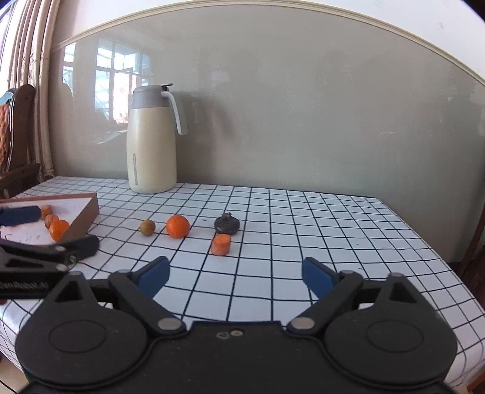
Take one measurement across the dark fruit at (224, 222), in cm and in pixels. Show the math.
Physical span: about 4.3 cm
Edge pixels: (214, 221), (239, 225)
Span in pixels = sqrt((239 - 214)^2 + (225 - 221)^2) = 25 px
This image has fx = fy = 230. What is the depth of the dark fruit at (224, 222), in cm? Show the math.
Depth = focal length * physical span / span in pixels = 230 * 4.3 / 25 = 39.6 cm
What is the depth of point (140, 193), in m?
0.556
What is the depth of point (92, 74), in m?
0.580
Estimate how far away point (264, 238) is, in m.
0.384
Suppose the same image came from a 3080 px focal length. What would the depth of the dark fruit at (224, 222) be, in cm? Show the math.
Depth = focal length * physical span / span in pixels = 3080 * 4.3 / 25 = 529.8 cm
